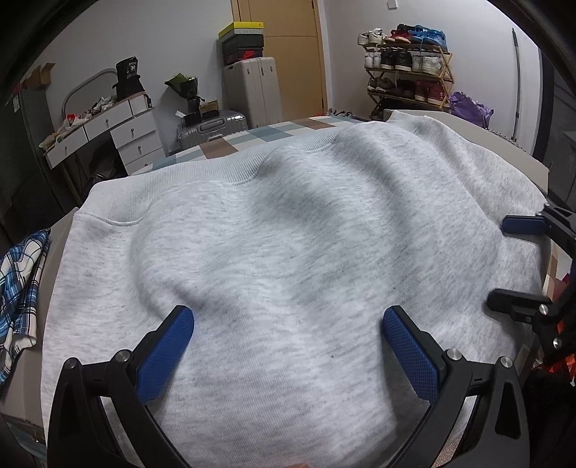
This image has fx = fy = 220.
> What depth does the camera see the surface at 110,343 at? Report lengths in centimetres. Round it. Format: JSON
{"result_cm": 10}
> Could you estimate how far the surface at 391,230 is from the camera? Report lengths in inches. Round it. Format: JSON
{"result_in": 5}
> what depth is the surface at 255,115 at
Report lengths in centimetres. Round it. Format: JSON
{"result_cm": 148}
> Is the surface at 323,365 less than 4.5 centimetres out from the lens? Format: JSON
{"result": false}
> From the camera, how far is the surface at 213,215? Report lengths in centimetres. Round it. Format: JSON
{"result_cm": 16}
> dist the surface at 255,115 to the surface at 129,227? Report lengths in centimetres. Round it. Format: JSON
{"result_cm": 164}
